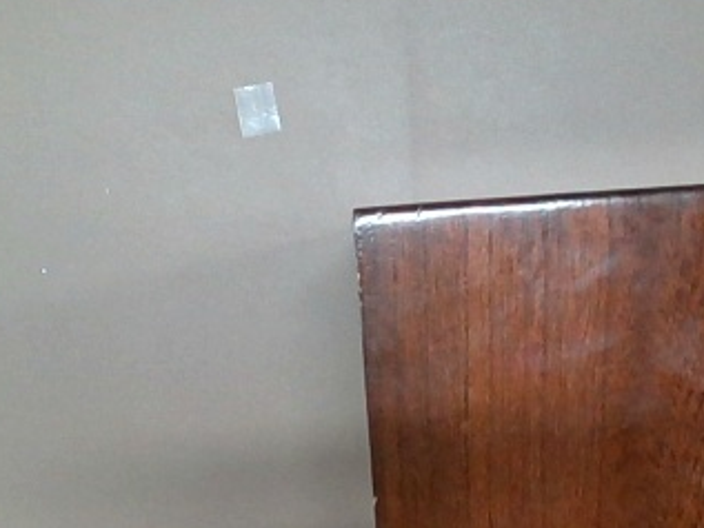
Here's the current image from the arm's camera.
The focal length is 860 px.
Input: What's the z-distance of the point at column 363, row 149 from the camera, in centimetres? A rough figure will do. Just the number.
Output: 53
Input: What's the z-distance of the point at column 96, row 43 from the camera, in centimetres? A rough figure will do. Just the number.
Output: 54
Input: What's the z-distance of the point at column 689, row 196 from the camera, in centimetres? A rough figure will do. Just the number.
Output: 32
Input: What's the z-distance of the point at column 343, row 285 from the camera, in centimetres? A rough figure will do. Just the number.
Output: 54
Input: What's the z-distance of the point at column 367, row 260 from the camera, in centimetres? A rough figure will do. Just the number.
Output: 33
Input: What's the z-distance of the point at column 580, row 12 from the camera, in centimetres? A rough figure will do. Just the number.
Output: 53
